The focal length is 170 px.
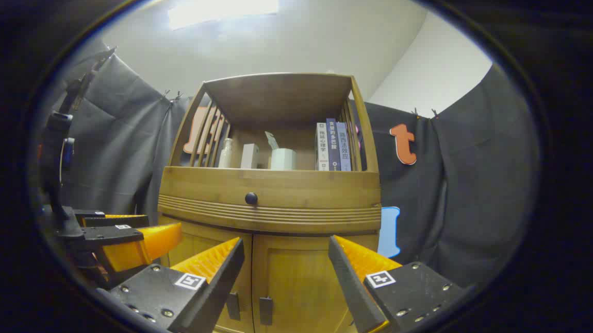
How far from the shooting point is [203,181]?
33.0cm

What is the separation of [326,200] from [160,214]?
41.3cm

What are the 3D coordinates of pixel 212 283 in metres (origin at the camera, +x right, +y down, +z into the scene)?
(-0.050, 0.082, 0.068)

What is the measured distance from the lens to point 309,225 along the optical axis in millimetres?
294

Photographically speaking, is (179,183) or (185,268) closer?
(185,268)

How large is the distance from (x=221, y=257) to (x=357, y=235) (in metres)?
0.273

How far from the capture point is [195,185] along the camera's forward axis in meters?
0.328

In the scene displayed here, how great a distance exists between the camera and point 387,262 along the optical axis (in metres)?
0.091

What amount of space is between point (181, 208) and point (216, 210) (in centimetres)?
10.1

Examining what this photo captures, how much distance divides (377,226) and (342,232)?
0.077 m

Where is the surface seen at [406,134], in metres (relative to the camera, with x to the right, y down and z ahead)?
(0.693, -0.231, 0.867)

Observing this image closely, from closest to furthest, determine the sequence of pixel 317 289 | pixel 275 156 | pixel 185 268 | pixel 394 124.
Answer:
pixel 185 268, pixel 317 289, pixel 275 156, pixel 394 124

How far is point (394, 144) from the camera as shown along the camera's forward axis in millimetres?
850

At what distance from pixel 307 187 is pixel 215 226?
21.8 cm

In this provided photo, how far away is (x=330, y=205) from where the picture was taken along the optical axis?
308mm

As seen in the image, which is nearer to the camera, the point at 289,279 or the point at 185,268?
the point at 185,268

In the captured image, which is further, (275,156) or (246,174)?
(275,156)

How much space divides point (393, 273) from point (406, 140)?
1.038 metres

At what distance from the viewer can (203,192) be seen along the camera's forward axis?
0.321 meters

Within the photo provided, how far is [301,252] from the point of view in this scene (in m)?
0.291

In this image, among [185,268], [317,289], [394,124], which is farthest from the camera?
[394,124]

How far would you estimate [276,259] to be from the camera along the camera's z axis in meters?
0.285

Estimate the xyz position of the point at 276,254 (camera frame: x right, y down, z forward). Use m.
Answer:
(-0.037, 0.201, 0.289)
